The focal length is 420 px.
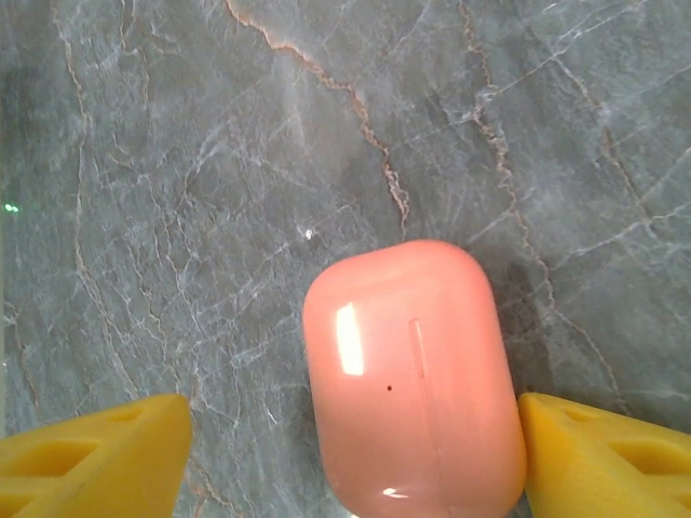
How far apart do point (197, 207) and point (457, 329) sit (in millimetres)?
97

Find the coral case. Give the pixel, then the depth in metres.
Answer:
(405, 379), 0.081 metres

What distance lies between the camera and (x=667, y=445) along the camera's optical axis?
0.068 m

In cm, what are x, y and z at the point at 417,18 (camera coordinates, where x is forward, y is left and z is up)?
(11.5, -1.9, 6.5)

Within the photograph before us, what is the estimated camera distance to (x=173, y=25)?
0.155 m

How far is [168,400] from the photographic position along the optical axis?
85mm

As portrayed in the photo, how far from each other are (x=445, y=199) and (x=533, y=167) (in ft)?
0.071

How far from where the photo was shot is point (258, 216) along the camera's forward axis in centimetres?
12.9

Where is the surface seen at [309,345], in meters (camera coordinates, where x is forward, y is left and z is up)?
(0.094, 0.009, -0.020)

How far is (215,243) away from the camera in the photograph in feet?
0.443

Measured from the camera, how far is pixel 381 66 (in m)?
0.118

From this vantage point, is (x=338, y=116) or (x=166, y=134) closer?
(x=338, y=116)

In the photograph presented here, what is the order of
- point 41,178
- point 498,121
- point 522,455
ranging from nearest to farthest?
point 522,455 < point 498,121 < point 41,178

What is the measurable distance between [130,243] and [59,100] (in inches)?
3.17

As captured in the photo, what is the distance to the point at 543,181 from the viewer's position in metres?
0.098

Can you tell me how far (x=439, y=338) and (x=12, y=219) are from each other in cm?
19.7

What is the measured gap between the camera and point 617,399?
0.087 m

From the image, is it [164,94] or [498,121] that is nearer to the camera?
[498,121]
